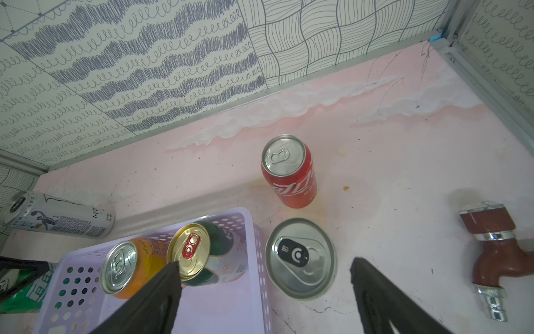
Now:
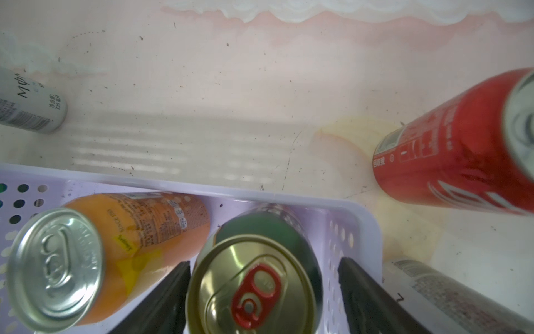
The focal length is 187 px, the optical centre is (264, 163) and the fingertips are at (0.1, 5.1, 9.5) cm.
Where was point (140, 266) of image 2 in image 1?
[152, 261]
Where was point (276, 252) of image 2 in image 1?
[197, 227]
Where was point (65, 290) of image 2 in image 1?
[121, 276]
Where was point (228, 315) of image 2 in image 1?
[182, 256]
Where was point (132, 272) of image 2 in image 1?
[148, 263]
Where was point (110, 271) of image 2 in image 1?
[139, 262]
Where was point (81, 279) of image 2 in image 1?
[128, 269]
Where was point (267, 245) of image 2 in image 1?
[195, 226]
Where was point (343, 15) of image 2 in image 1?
[253, 126]
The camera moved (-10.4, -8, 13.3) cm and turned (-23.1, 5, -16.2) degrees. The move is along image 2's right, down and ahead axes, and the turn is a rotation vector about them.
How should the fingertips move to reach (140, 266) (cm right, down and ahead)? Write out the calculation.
In image 1: (152, 261)
Lens distortion: small
With the camera's turn undone = (152, 261) rotated by (23.1, -5, 16.2) degrees = (127, 147)
Disparity in y = 147 - 266 = -119 px
Pixels from centre = 147 - 163 = -16 px
Depth = (focal length * move down - pixels from centre * move ahead) / disparity = (187 * (-8) - (-16) * 13.3) / (-119) = (-1496 - (-212.8)) / (-119) = -1283.2 / (-119) = 10.8 cm
Right of the camera: about -7.1 cm
Down from the camera: about 5.6 cm
Offset = (right, down, depth) - fingertips = (-7.1, 5.6, 10.8) - (0.1, 5.1, 9.5) = (-7.2, 0.5, 1.3) cm
Between the fingers? no
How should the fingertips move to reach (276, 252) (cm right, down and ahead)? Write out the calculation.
In image 1: (197, 227)
Lens distortion: small
With the camera's turn undone = (197, 227) rotated by (23.1, -5, 16.2) degrees = (176, 128)
Disparity in y = 128 - 252 = -124 px
Pixels from centre = 128 - 163 = -35 px
Depth = (focal length * move down - pixels from centre * move ahead) / disparity = (187 * (-8) - (-35) * 13.3) / (-124) = (-1496 - (-465.5)) / (-124) = -1030.5 / (-124) = 8.3 cm
Right of the camera: about 0.5 cm
Down from the camera: about 3.7 cm
Offset = (right, down, depth) - fingertips = (0.5, 3.7, 8.3) - (0.1, 5.1, 9.5) = (0.4, -1.4, -1.2) cm
Between the fingers? maybe
